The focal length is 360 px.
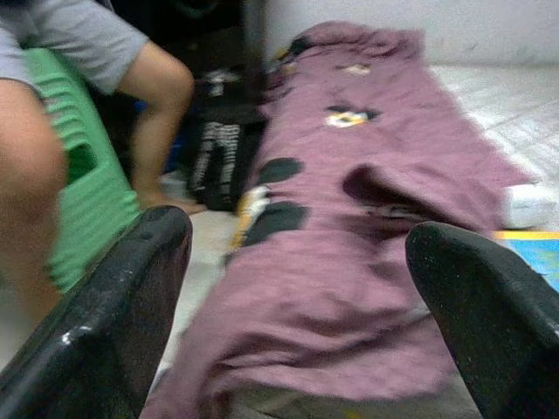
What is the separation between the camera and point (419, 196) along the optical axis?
0.292 m

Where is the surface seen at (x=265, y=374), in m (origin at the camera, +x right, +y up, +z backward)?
(-0.012, -0.132, -0.279)

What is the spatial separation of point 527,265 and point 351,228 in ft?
1.075

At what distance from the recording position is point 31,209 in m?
0.524

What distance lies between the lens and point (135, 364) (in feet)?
0.220

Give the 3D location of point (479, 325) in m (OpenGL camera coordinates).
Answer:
(0.041, -0.024, -0.072)

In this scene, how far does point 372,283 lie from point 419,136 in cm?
48.8

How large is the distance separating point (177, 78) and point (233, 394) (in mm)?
780

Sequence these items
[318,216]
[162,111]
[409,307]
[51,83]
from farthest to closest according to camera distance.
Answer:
[162,111], [51,83], [318,216], [409,307]

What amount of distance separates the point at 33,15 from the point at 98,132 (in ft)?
0.848

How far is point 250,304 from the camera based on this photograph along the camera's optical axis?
0.311 meters

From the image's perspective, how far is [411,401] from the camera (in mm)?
285

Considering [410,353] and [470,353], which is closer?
[470,353]

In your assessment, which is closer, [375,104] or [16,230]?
[16,230]

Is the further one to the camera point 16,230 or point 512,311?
point 16,230

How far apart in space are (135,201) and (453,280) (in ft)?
3.350

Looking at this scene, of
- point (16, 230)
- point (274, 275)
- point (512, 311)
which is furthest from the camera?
point (16, 230)

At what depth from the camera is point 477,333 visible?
73 mm

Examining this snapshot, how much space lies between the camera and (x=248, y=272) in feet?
1.171

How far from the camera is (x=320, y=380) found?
0.275 m

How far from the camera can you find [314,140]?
0.668 m

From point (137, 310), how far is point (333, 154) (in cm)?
57.0

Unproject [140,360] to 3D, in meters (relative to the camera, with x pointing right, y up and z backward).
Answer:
(-0.027, -0.030, -0.069)
